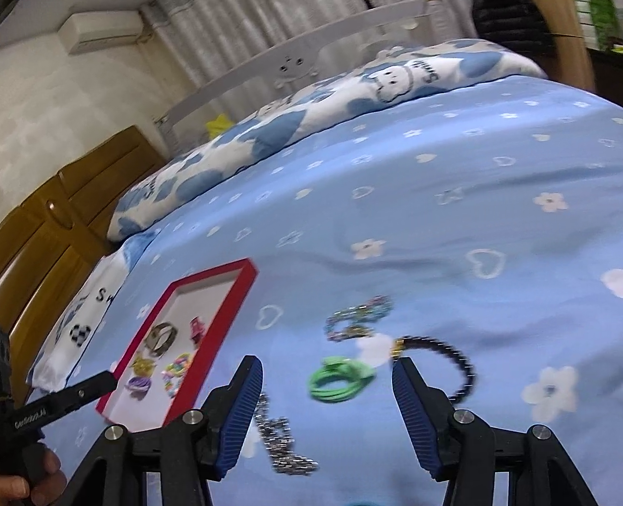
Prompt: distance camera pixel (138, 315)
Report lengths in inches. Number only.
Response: 21.0

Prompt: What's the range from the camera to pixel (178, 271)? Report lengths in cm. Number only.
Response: 58.7

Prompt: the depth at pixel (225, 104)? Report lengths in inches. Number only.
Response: 59.5

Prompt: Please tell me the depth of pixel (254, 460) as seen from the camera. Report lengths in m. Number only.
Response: 0.184

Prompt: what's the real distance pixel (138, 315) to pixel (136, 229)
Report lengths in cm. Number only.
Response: 75.9

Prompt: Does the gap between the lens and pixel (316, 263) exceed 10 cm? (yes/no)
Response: Yes

